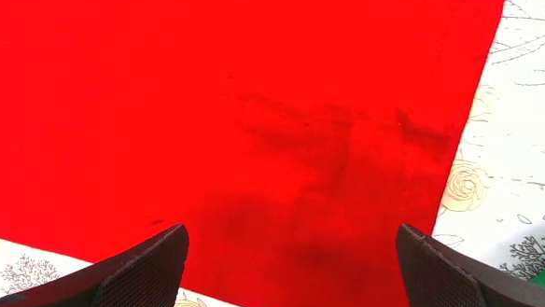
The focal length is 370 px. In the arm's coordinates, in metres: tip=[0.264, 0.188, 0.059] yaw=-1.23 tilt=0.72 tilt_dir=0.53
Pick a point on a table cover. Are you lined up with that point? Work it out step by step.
Table cover: at (516, 207)
Going straight down, the gripper lands at: (306, 208)
Gap right in the image ≈ 0.104 m
Gap up in the image ≈ 0.005 m
Image right, in the arm's axes = (cos(yaw), sin(yaw)) = (cos(-1.23), sin(-1.23)) = (0.334, -0.942)
Image up, in the arm's axes = (-sin(yaw), cos(yaw)) = (0.942, 0.334)
Move = gap right * image right + gap up * image up = 0.104 * (0.334, -0.942) + 0.005 * (0.942, 0.334) = (0.039, -0.096) m
Target = tip + move = (0.264, 0.188) + (0.039, -0.096) = (0.303, 0.092) m
Length of the move = sqrt(0.039^2 + (-0.096)^2) = 0.104 m
Lined up (within 0.02 m)? 0.104 >= 0.02, so no
